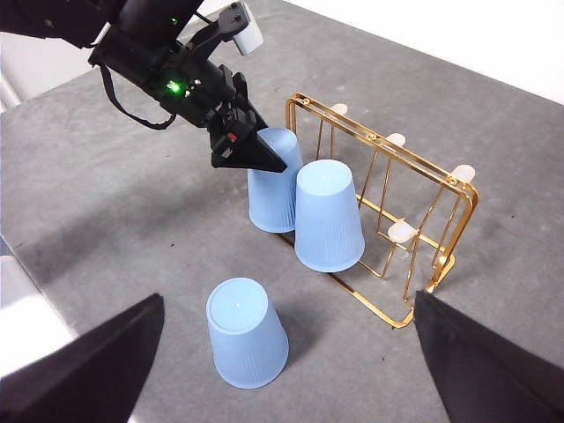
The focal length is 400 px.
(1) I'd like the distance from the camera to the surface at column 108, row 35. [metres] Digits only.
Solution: 0.325
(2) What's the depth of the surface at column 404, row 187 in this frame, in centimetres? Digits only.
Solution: 58.3
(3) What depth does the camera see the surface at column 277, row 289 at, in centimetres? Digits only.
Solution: 48.7
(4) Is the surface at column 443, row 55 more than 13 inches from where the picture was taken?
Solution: Yep.
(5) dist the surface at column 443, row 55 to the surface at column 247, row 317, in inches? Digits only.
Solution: 27.7
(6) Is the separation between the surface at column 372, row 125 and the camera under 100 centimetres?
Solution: Yep.
